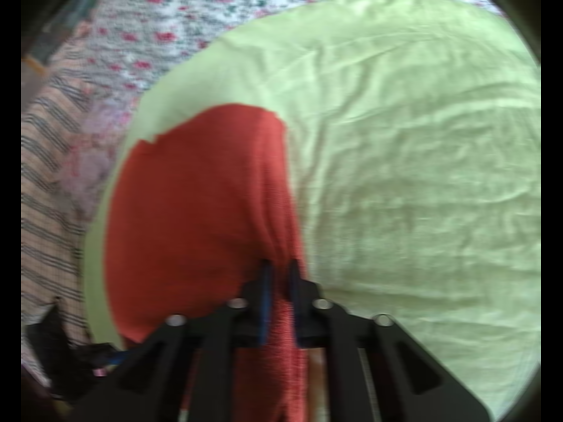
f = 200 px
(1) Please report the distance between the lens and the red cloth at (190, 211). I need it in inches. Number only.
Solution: 5.5
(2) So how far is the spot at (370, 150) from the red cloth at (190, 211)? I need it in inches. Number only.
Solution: 5.4
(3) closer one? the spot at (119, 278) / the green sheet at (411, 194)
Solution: green sheet at (411, 194)
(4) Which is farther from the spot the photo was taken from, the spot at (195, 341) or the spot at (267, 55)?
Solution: spot at (267, 55)
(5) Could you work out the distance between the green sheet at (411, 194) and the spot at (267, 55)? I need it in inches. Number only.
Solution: 8.7
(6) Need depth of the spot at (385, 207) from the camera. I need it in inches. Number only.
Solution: 4.2
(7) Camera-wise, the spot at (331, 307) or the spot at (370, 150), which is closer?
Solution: spot at (331, 307)
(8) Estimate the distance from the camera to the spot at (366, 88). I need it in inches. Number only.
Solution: 5.2
